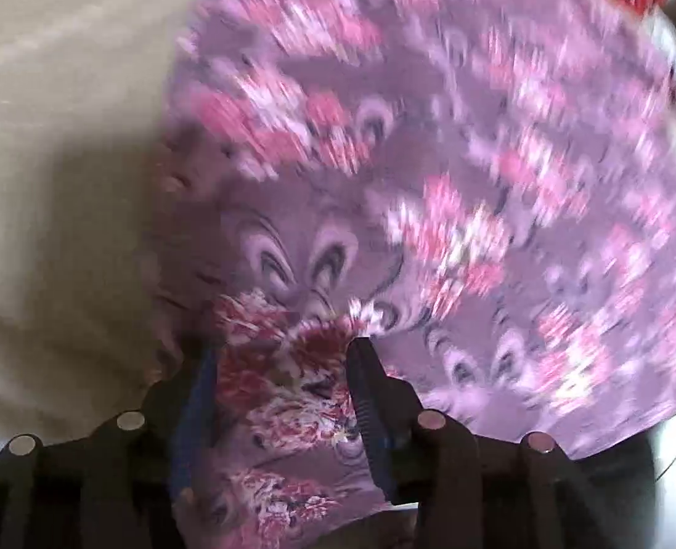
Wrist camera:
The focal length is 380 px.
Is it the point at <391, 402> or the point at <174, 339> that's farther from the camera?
point at <174, 339>
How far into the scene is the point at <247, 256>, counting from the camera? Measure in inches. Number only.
4.9
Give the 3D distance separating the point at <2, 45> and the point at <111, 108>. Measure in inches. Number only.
3.7
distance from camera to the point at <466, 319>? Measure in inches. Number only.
5.6
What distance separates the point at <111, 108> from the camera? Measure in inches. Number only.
4.8
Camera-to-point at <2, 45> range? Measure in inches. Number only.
4.3
